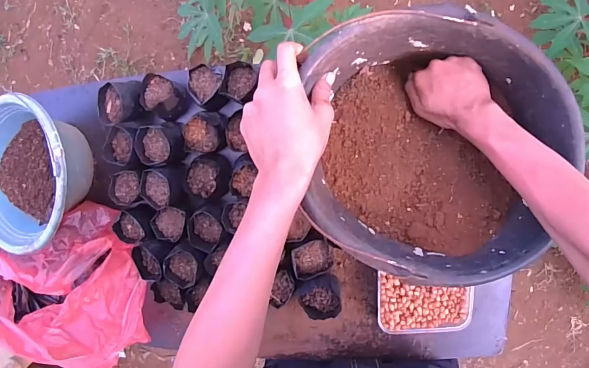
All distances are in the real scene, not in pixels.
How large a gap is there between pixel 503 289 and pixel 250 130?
490 millimetres

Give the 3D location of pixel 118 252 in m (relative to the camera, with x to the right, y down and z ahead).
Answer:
(-0.310, 0.115, 0.655)

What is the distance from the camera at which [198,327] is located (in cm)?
32.2

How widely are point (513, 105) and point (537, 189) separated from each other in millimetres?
173

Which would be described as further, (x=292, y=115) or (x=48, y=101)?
(x=48, y=101)

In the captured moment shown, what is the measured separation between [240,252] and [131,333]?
40.8cm

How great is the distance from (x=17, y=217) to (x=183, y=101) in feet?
1.29

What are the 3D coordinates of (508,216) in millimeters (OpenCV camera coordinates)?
(270, 41, 461)

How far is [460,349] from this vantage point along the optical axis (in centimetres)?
62.0

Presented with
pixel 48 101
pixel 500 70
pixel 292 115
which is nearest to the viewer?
pixel 292 115

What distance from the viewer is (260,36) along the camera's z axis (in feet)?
2.84

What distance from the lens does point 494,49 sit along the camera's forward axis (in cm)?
39.4

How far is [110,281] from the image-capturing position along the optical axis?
0.66 m

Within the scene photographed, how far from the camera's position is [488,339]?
0.60 meters

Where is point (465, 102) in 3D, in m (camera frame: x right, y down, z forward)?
(0.199, -0.098, 0.441)

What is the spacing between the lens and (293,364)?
64.6 cm

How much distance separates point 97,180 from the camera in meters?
0.68

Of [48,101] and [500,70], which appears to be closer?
[500,70]

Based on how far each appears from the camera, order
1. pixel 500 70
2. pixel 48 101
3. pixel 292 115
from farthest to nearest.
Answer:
pixel 48 101 > pixel 500 70 > pixel 292 115

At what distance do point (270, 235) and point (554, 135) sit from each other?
0.34 meters

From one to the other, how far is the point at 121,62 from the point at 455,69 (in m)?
1.36

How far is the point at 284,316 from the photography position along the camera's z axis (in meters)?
0.66
